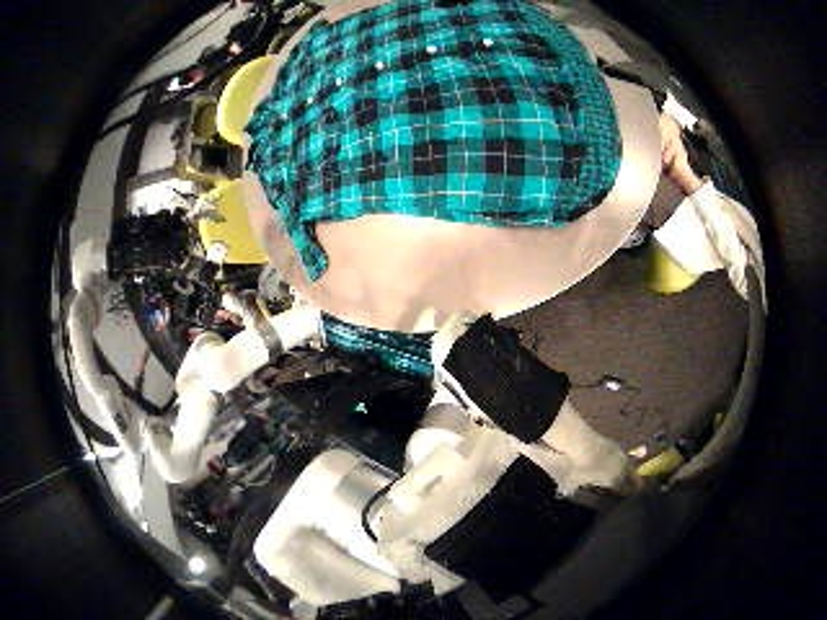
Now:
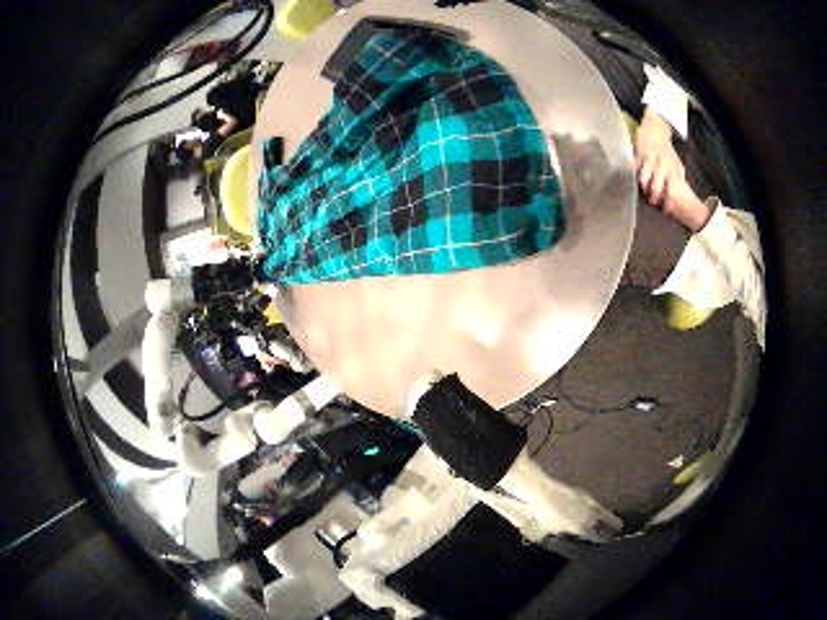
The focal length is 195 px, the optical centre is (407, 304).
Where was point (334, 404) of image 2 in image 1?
[304, 348]
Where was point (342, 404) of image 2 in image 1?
[314, 349]
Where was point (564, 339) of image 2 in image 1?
[638, 193]
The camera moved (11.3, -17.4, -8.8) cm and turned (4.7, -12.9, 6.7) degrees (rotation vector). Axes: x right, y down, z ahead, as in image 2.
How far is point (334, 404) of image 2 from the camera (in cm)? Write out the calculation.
In image 1: (304, 348)
Lens distortion: too large to triangulate
Depth: about 68.4 cm
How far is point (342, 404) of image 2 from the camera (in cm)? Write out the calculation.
In image 1: (314, 349)
Lens distortion: too large to triangulate
Depth: about 68.4 cm
